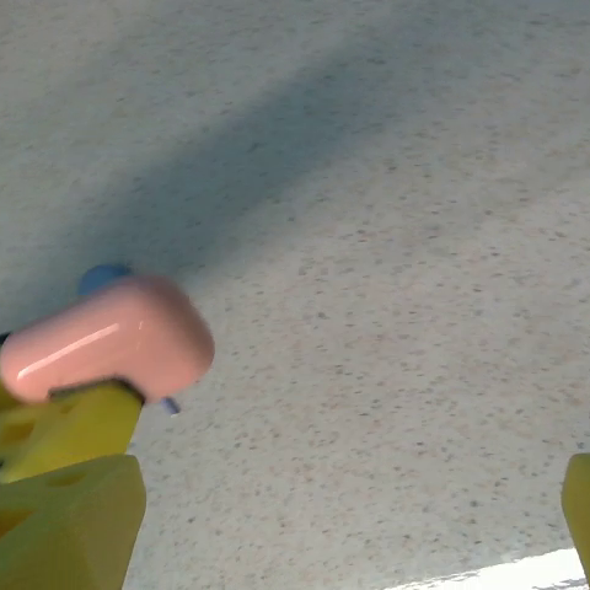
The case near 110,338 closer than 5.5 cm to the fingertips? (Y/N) N
